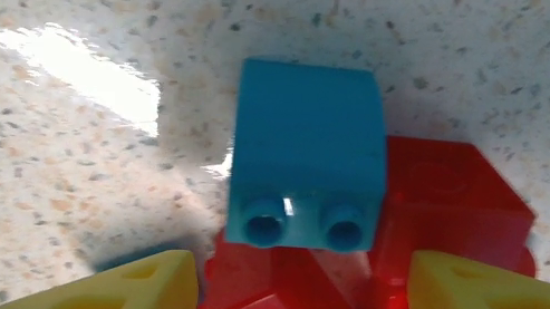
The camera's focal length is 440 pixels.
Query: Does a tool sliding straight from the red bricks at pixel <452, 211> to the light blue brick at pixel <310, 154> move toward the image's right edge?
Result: No.
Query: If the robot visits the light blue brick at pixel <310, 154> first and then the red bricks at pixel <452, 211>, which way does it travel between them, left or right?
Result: Right.
